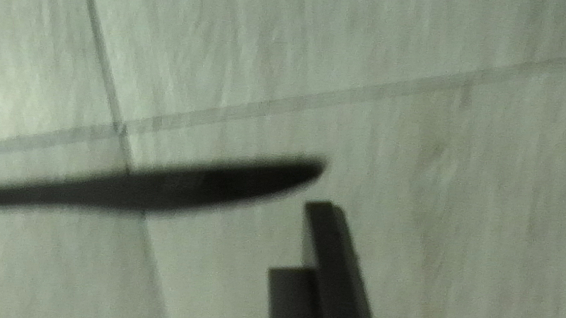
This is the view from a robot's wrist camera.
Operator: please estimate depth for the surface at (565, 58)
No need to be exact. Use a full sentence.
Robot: In camera coordinates, the surface at (565, 58) has a depth of 35 cm.
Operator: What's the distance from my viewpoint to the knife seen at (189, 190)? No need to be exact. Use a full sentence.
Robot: The knife seen at (189, 190) sits 36 cm from the camera.
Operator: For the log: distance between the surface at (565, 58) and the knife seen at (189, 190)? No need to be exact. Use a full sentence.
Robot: The direct distance between the surface at (565, 58) and the knife seen at (189, 190) works out to 18 cm.
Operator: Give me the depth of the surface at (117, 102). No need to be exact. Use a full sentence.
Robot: The camera sees the surface at (117, 102) at a depth of 34 cm.
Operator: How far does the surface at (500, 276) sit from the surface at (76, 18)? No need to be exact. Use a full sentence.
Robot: The distance separating the surface at (76, 18) and the surface at (500, 276) is roughly 24 cm.
